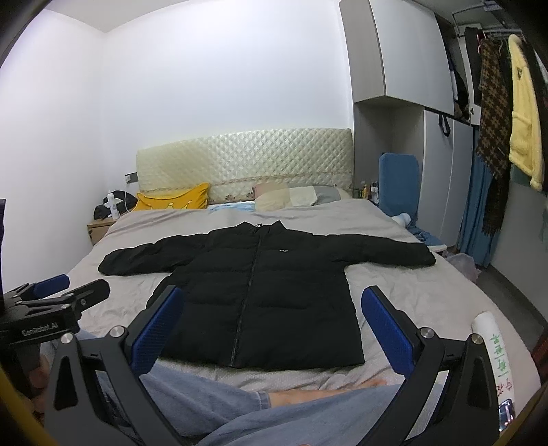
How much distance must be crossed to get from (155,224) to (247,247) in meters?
0.76

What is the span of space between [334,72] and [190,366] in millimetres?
2052

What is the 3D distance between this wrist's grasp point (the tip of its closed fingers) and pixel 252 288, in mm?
490

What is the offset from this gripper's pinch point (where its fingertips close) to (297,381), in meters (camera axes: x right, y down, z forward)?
(0.047, 0.260, 0.200)

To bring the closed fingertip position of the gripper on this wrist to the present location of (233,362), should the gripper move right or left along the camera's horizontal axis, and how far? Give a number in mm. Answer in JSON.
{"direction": "left", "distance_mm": 81}

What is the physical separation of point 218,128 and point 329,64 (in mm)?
1117

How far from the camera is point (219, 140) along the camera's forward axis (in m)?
1.51

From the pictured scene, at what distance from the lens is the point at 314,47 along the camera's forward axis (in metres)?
1.29

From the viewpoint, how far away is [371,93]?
1.14 m

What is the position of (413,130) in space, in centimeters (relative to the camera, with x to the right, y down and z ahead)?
(108.6, -74.7, 123.1)

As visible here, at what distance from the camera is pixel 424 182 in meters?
1.25

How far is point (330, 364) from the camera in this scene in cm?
35.3

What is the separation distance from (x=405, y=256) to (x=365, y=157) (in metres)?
1.21

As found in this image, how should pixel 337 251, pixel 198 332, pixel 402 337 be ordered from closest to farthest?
pixel 402 337 → pixel 198 332 → pixel 337 251

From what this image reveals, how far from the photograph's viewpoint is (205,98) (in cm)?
144.2

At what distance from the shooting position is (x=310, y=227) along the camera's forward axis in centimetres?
105.0

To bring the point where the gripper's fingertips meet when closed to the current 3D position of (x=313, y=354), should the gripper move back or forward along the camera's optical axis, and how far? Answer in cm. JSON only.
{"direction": "forward", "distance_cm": 24.9}

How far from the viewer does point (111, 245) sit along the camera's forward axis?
1.00m

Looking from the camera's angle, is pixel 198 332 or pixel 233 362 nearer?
pixel 233 362

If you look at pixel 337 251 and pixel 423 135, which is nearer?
pixel 337 251

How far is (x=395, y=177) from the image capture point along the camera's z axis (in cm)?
122.0

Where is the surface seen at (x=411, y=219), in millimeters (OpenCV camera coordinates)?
(1023, -65, 1312)

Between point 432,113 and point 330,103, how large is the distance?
0.85m

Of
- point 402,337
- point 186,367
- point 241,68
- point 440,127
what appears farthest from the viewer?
point 241,68

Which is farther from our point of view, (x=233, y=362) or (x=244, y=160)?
(x=244, y=160)

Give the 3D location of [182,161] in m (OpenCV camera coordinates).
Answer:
(-0.727, -0.537, 1.543)

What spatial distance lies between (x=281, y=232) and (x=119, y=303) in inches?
28.99
